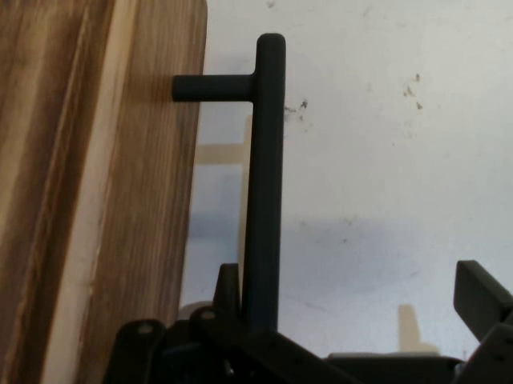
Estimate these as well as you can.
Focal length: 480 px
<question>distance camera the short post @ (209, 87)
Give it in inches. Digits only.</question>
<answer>9.3</answer>
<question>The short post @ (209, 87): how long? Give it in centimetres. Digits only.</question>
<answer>3.9</answer>
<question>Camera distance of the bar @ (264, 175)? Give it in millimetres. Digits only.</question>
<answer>208</answer>
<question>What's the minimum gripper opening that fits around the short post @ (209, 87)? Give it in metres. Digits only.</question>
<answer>0.012</answer>
